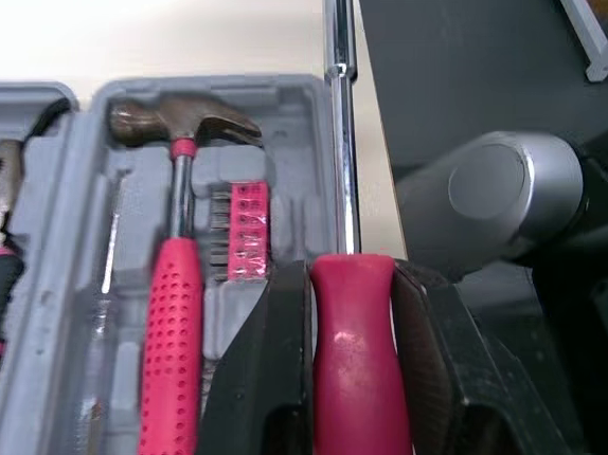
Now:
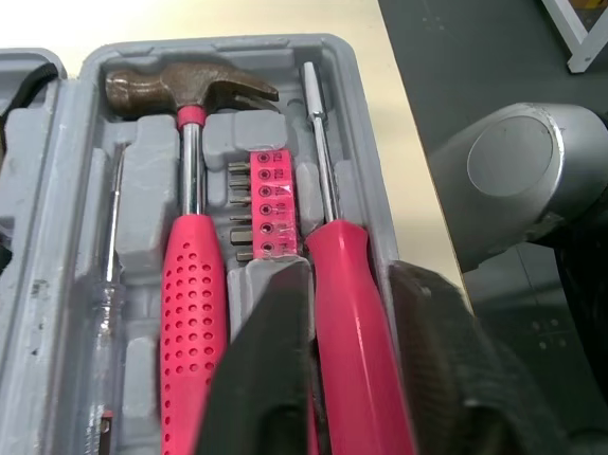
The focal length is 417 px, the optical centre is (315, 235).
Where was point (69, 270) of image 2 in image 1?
[72, 282]
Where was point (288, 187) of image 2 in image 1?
[262, 217]
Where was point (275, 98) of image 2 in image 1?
[258, 135]
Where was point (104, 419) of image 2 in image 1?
[95, 409]
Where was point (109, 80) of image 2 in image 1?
[114, 113]
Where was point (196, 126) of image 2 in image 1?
[187, 157]
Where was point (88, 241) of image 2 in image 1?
[89, 258]
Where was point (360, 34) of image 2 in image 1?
hidden
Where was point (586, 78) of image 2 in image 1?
[603, 88]
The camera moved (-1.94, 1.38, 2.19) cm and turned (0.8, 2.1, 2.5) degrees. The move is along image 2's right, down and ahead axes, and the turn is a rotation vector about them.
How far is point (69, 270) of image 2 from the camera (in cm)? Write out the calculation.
Match in image 1: (72, 282)
Lens distortion: small
With the camera's turn undone = (72, 282) rotated by (-0.8, -2.1, -2.5) degrees = (53, 300)
Disparity in y = 300 - 270 = 30 px
Pixels from centre = 300 - 235 = 65 px
Depth = (focal length * move down - pixels from centre * move ahead) / disparity = (417 * 1.38 - 65 * 2.19) / 30 = (575.46 - 142.35) / 30 = 433.11 / 30 = 14.4 cm
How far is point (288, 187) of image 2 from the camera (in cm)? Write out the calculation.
Match in image 1: (262, 217)
Lens distortion: small
With the camera's turn undone = (262, 217) rotated by (-0.8, -2.1, -2.5) degrees = (246, 225)
Disparity in x = 246 - 288 = -42 px
Pixels from centre = 246 - 315 = -69 px
Depth = (focal length * move right - pixels from centre * move ahead) / disparity = (417 * (-1.94) - (-69) * 2.19) / (-42) = (-808.98 - (-151.11)) / (-42) = -657.87 / (-42) = 15.7 cm
